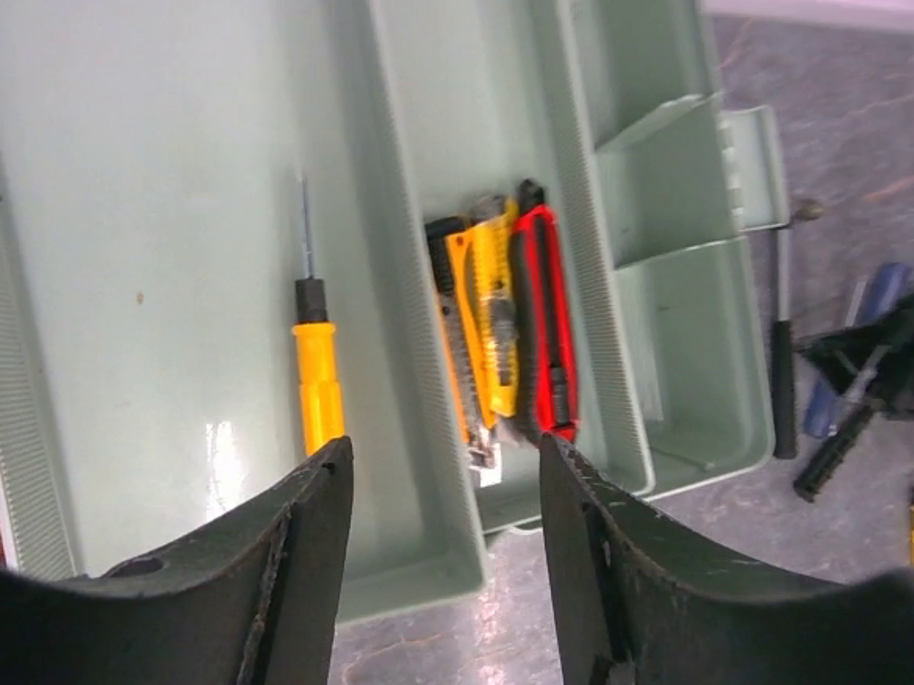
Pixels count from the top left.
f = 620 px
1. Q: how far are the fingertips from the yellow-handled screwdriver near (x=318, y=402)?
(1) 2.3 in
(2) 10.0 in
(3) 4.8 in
(3) 4.8 in
